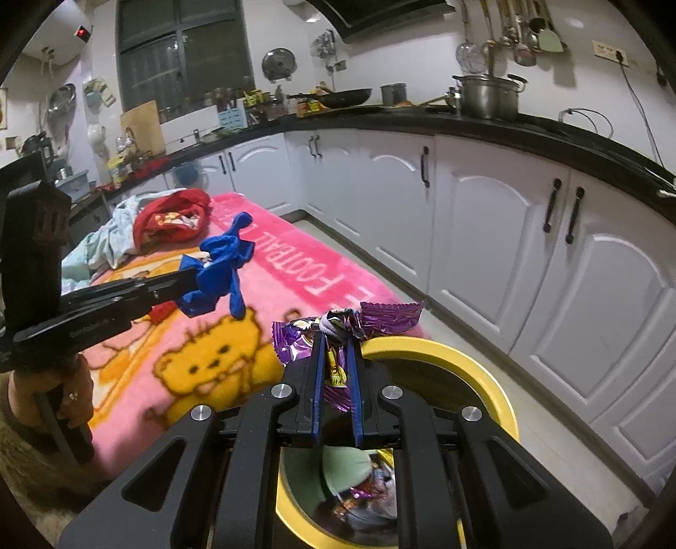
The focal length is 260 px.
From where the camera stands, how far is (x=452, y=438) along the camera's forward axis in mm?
62

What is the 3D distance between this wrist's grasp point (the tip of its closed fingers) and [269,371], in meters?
0.152

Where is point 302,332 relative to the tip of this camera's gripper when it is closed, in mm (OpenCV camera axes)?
(-18, -8, 1)

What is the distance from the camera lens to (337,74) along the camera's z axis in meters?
1.562

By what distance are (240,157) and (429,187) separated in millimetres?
1244

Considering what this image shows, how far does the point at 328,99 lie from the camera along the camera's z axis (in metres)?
1.160

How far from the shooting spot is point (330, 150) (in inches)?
44.85

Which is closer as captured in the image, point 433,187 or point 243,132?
point 433,187

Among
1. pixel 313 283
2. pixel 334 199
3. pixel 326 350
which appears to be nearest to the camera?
pixel 326 350

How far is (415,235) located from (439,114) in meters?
0.436

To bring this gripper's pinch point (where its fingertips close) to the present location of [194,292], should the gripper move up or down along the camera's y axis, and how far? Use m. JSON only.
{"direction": "up", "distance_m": 0.026}

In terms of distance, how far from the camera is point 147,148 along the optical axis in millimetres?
1424

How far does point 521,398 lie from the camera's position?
0.609 meters

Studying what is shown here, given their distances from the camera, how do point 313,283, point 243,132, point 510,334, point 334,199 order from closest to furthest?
point 313,283, point 510,334, point 334,199, point 243,132

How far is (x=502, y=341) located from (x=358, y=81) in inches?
69.32

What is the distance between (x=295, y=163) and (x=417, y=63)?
986mm

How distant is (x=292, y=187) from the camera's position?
1704 millimetres

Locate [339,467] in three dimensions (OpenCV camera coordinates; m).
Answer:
(0.006, 0.297, 0.326)

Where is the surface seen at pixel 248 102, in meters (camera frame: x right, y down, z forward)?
(-0.696, -1.392, 1.647)

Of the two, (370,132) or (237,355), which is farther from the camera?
(370,132)

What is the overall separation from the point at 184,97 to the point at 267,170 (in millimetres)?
1098

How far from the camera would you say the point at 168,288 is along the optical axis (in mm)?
145

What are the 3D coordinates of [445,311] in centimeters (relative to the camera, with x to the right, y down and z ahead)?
(44.1, 14.0, 97.3)

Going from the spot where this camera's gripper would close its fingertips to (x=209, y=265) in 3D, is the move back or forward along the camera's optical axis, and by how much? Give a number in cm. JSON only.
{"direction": "forward", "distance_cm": 2.8}

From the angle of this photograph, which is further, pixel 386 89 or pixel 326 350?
pixel 386 89

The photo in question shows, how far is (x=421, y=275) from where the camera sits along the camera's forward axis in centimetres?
94.6

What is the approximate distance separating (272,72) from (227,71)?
388 millimetres
